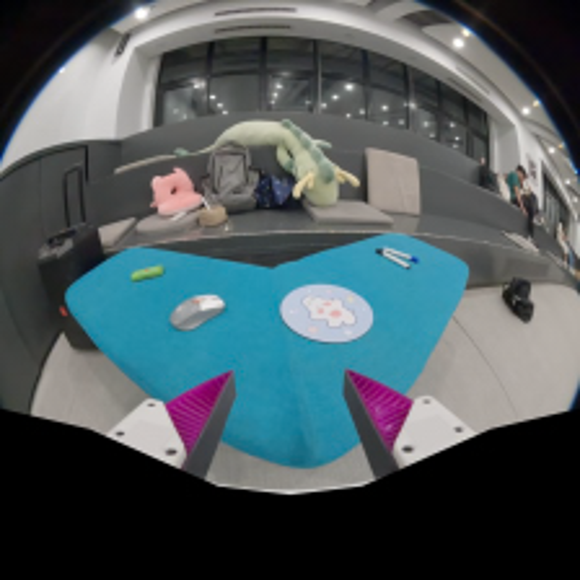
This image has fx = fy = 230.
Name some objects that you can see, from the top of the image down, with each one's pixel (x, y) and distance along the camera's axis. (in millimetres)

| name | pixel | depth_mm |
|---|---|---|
| green dragon plush toy | [299, 154] | 1146 |
| beige cushion | [392, 177] | 1367 |
| gray backpack | [229, 182] | 1164 |
| dark blue bag | [270, 192] | 1254 |
| pink plush pillow | [174, 192] | 1205 |
| beige cushion | [345, 211] | 1204 |
| beige cushion | [110, 234] | 956 |
| green marker | [151, 273] | 597 |
| round mouse pad | [324, 312] | 479 |
| silver computer mouse | [195, 312] | 431 |

